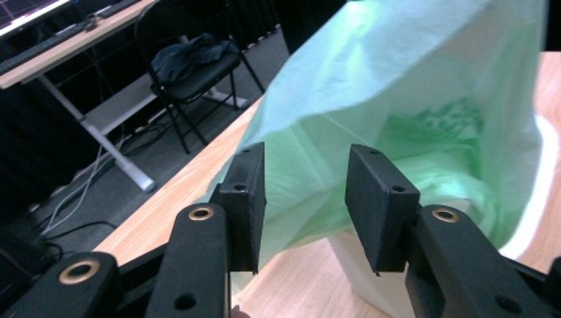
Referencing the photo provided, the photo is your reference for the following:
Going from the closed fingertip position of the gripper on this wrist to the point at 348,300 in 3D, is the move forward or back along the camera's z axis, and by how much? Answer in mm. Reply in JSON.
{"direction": "forward", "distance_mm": 161}

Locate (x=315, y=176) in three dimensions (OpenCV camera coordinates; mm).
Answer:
(14, 7, 113)

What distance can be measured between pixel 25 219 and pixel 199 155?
1.686 meters

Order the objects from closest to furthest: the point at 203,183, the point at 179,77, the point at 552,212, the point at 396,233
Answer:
the point at 396,233 < the point at 552,212 < the point at 203,183 < the point at 179,77

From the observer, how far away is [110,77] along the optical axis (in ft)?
5.433

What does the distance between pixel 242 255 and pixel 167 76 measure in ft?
4.312

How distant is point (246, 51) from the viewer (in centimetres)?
247.3

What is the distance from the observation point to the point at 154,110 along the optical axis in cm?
208.9

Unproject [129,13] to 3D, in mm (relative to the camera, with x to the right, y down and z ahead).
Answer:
(-645, -622, 1222)

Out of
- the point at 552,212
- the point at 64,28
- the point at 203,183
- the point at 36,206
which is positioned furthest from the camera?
the point at 36,206

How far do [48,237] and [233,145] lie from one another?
5.391 ft

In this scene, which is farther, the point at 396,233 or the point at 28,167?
the point at 28,167

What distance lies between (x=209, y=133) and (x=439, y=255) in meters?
1.722

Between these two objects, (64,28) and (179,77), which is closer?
(179,77)

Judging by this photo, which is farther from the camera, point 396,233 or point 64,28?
point 64,28

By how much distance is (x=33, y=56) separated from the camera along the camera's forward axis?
115.1 cm

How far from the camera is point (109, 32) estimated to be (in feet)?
3.827

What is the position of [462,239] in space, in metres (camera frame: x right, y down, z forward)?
(0.040, 0.017, 0.062)

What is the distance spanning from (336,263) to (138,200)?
1.478m

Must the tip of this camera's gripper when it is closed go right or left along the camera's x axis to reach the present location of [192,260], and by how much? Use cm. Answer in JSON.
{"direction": "left", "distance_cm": 2.8}

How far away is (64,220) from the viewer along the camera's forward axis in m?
1.625

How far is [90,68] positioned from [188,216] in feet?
6.191

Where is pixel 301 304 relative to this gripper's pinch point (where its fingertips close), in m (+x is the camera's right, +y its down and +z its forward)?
(0.011, 0.138, 0.172)

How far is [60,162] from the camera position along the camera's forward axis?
1765 mm

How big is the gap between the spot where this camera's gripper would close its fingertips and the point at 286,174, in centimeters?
0.8

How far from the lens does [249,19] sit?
7.778 ft

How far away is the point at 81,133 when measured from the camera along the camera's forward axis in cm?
177.0
